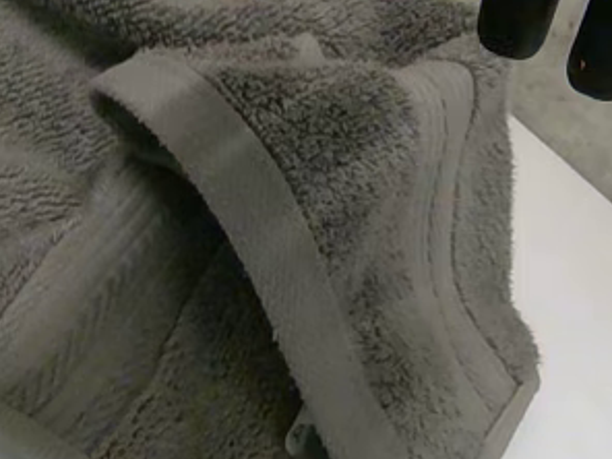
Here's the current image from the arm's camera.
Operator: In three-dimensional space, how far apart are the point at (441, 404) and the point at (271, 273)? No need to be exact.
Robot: The point at (441, 404) and the point at (271, 273) sit about 3 inches from each other.
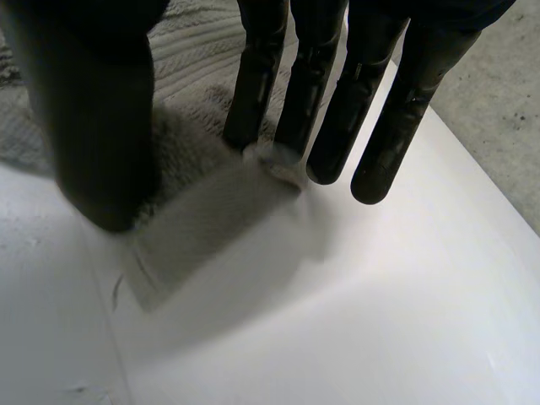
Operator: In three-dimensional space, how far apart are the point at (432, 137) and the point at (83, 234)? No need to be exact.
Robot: The point at (432, 137) and the point at (83, 234) sit about 17 inches from each other.
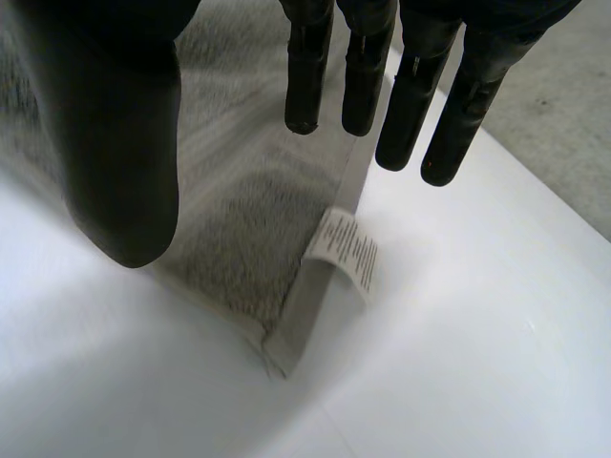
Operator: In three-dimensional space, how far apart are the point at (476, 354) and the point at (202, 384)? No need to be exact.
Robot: The point at (476, 354) and the point at (202, 384) sit about 6 inches from each other.
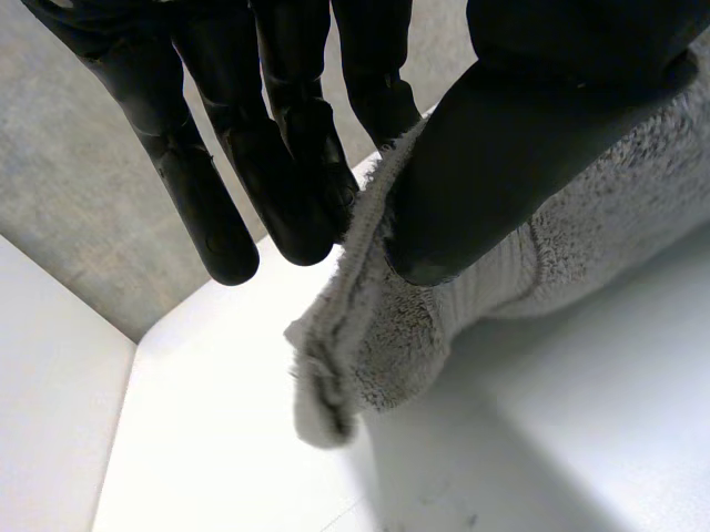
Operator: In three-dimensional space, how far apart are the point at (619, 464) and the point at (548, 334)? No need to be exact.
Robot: The point at (619, 464) and the point at (548, 334) sit about 4 inches from each other.
